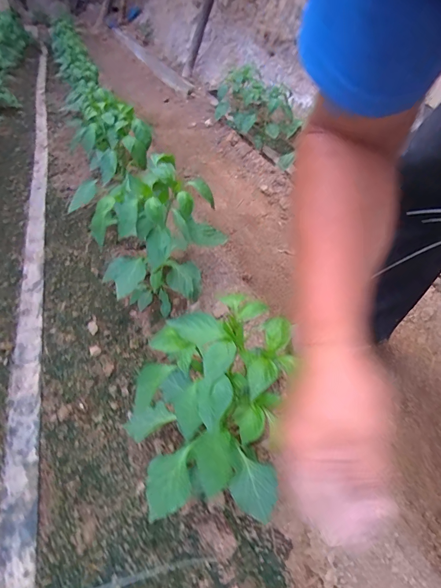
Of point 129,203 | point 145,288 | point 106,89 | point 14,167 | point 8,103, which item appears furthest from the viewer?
point 106,89

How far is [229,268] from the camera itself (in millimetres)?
985

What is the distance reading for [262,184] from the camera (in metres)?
1.47

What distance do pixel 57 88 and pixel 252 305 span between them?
7.618 ft

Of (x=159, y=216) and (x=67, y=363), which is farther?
(x=67, y=363)

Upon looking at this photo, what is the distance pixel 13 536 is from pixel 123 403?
271 millimetres

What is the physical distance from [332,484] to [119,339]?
0.70 metres

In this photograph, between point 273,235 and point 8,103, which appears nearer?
point 273,235

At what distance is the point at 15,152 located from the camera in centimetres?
150.0

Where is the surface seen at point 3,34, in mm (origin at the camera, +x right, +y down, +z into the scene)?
(-1336, -1599, 2087)

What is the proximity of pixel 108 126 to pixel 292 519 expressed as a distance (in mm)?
1058

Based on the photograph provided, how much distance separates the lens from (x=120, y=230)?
0.68 metres

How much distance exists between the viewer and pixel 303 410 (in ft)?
0.85

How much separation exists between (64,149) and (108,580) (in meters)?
1.64

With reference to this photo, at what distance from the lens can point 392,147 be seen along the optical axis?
33.7 cm

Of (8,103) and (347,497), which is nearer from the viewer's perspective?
(347,497)

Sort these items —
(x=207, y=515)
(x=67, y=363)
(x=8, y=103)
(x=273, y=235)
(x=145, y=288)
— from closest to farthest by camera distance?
(x=207, y=515) → (x=67, y=363) → (x=145, y=288) → (x=273, y=235) → (x=8, y=103)

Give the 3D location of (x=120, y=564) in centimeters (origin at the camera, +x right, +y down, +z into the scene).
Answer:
(-16.0, 43.2, 54.1)

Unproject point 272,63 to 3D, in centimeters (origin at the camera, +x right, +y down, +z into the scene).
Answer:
(32.6, -145.7, 214.2)

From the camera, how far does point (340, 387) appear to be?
255 mm

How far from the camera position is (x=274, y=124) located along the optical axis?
6.124 feet

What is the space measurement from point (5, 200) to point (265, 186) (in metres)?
1.00

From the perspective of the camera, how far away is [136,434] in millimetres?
596
